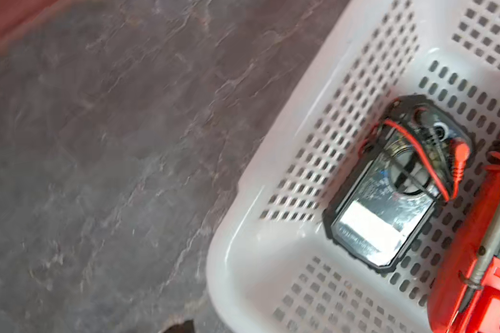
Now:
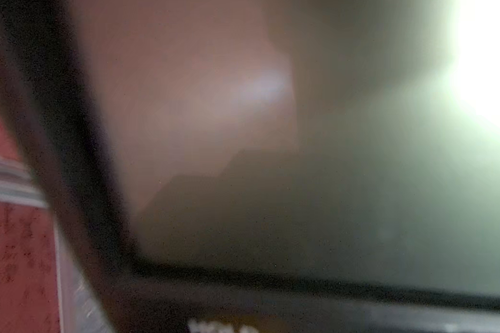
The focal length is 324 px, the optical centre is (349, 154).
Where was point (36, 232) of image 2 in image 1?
out of view
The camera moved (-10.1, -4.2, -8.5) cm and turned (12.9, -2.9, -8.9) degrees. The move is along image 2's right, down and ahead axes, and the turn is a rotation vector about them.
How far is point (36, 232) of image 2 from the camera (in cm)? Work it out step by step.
Match in image 1: out of view, so can't triangulate
Estimated depth ≈ 44.9 cm
